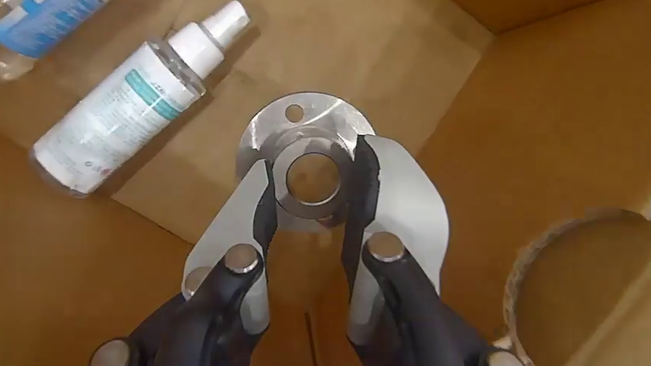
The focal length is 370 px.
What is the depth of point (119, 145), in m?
0.20
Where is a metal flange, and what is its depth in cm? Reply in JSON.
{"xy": [330, 119], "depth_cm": 13.3}
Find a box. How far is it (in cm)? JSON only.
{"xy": [602, 9], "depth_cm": 14.5}
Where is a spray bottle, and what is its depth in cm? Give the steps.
Position in the image: (125, 107)
Opposite edges: (54, 179), (243, 6)
Size in pixels = √((243 − 54)² + (179 − 6)²) = 256 px
Real size ≈ 13.7 cm
Distance from the camera = focal length × real size / size in pixels = 370 × 13.7 / 256 = 19.8 cm
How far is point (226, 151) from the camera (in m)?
0.23
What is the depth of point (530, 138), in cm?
15.3
